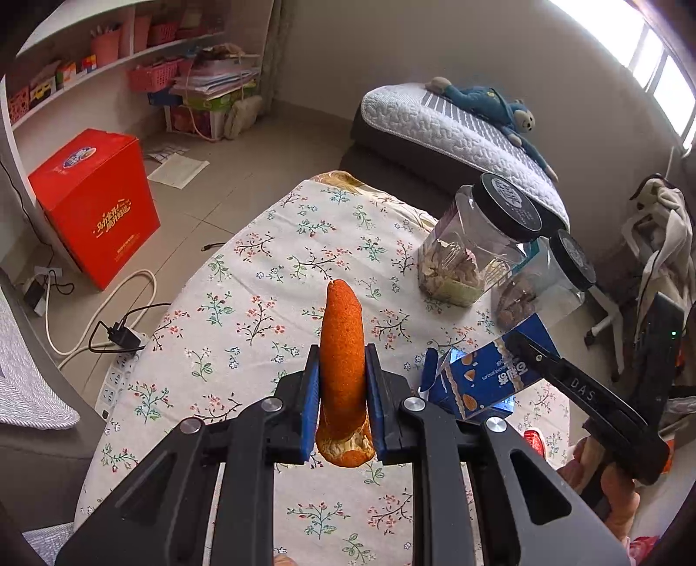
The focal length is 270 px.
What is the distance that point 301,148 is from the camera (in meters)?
0.946

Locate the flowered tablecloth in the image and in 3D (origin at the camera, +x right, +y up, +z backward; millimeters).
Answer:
[261,283], at (-93, 5, -301)

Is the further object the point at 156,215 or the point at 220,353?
the point at 156,215

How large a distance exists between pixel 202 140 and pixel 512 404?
47.89 inches

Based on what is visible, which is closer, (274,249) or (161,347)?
(161,347)

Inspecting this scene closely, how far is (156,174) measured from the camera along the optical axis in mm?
709

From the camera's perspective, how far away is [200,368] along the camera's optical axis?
232 mm

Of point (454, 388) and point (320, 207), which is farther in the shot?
point (320, 207)

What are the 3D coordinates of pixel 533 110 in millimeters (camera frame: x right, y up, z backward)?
(753, 703, -678)

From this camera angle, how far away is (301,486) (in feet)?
0.645

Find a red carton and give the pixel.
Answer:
[94, 205]

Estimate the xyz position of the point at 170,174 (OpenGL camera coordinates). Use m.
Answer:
(-0.593, 0.392, -0.723)

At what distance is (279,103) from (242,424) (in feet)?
4.327

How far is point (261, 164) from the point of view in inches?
33.03

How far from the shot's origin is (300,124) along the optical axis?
41.50 inches

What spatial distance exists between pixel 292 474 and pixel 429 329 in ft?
0.746

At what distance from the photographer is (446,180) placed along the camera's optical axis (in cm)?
51.9

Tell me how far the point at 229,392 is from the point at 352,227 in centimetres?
26.8

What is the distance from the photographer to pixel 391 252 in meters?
0.368
